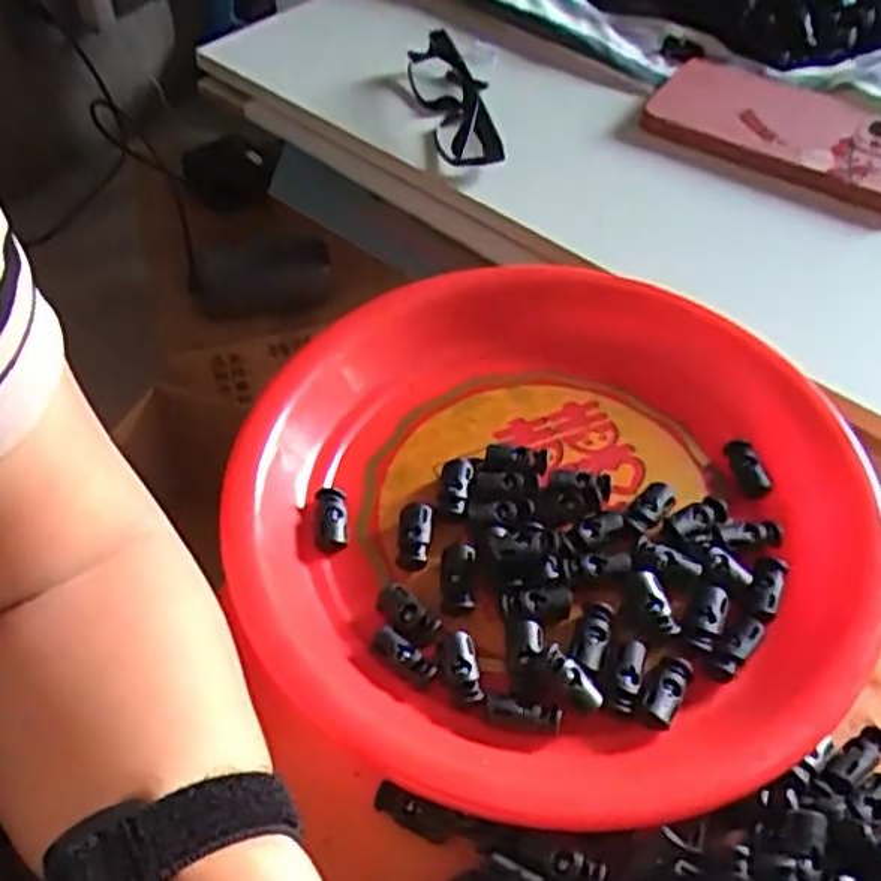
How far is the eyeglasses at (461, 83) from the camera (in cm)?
52.6
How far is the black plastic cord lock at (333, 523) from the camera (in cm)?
36.6
